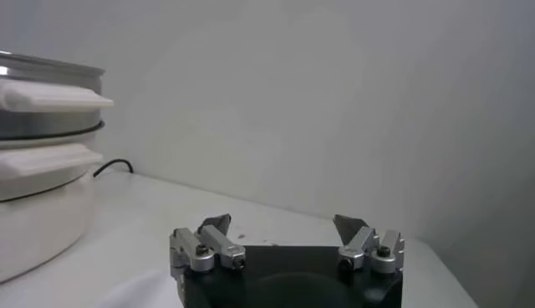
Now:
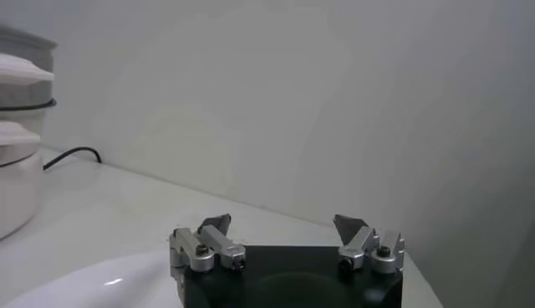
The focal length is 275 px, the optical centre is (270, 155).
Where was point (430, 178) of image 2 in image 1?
[449, 175]
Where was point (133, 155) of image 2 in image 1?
[162, 164]
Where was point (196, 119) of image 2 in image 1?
[221, 128]
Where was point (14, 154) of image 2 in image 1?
[76, 173]
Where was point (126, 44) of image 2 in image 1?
[152, 61]
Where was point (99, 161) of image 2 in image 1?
[131, 172]
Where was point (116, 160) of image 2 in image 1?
[147, 169]
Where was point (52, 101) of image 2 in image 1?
[101, 123]
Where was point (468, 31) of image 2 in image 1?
[480, 33]
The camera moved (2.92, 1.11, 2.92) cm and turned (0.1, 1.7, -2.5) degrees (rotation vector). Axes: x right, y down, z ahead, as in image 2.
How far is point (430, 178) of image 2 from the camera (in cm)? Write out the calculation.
Same point in image 1: (449, 175)
Lens distortion: small
Without the rotation = (449, 175) rotated by (-0.1, -1.7, 2.5) degrees = (437, 183)
Disparity in x = 437 - 430 = 7 px, too small to triangulate
Depth ~ 48.2 cm
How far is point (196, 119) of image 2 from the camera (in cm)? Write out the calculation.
Same point in image 1: (221, 128)
Lens distortion: small
Without the rotation = (221, 128) rotated by (-0.1, -1.7, 2.5) degrees = (214, 126)
Disparity in x = 214 - 196 = 18 px
Pixels from centre = 214 - 270 = -56 px
Depth = (focal length * move right - pixels from centre * move ahead) / disparity = (275 * 2.92 - (-56) * 2.92) / 18 = (803 - (-163.52)) / 18 = 966.52 / 18 = 53.7 cm
